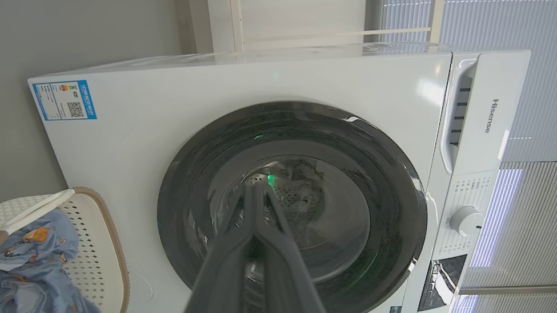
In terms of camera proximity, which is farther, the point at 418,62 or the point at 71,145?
the point at 71,145

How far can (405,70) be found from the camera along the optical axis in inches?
15.05

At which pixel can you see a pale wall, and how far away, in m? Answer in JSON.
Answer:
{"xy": [297, 14], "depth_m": 0.959}

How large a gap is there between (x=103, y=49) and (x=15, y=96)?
0.260 m

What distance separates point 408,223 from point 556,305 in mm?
1775

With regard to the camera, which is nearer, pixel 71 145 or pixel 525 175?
pixel 71 145

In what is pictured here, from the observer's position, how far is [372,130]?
0.396 m

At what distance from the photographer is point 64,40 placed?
20.11 inches

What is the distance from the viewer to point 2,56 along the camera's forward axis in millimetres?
389

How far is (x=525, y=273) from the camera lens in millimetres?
1459

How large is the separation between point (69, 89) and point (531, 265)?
197.7 cm

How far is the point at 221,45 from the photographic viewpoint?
977 millimetres

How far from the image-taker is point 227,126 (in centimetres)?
40.6

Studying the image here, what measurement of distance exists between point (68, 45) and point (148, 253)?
1.472 ft

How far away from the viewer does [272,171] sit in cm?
49.6

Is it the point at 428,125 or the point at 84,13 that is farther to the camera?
the point at 84,13

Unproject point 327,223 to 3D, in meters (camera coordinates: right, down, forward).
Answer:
(0.089, 0.122, 0.537)

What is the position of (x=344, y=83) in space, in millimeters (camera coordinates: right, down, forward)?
(92, -102, 396)
